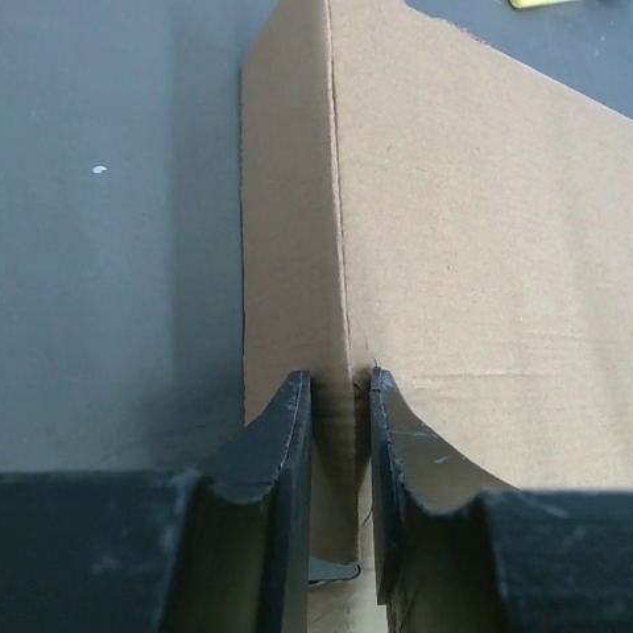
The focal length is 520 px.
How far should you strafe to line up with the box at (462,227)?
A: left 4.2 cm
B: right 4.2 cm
B
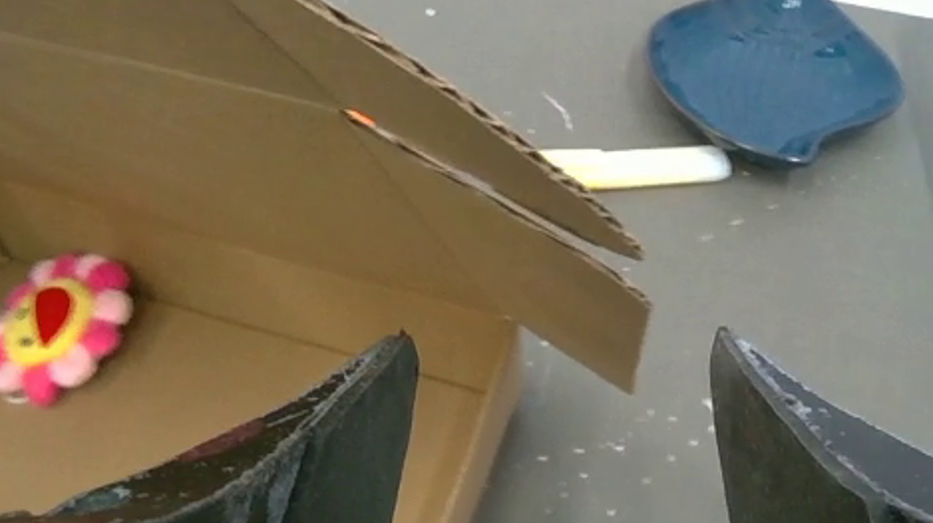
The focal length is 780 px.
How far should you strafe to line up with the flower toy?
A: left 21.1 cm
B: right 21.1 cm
A
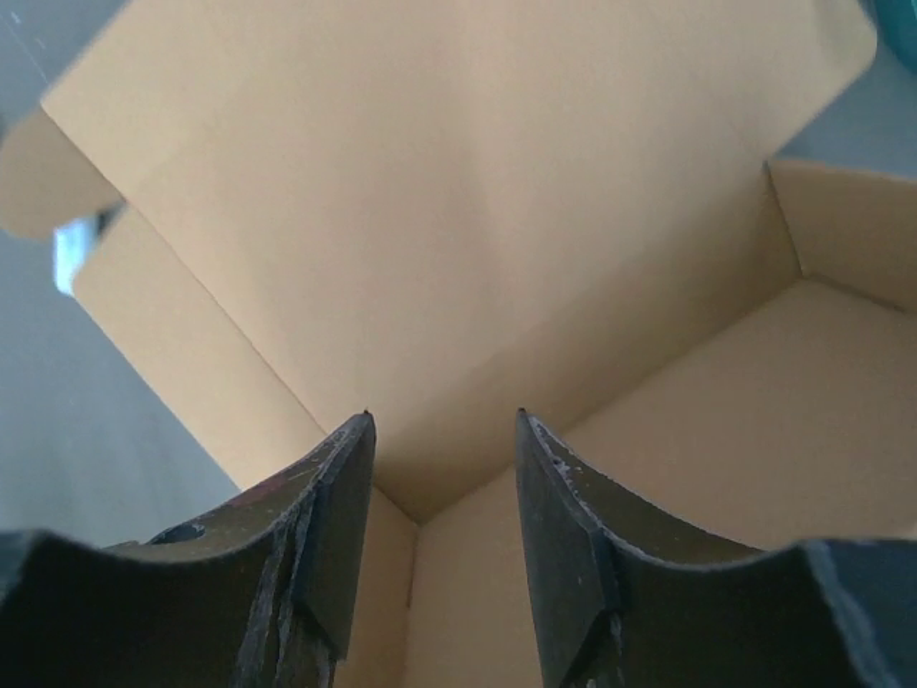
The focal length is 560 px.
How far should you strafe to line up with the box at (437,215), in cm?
left 0.6 cm
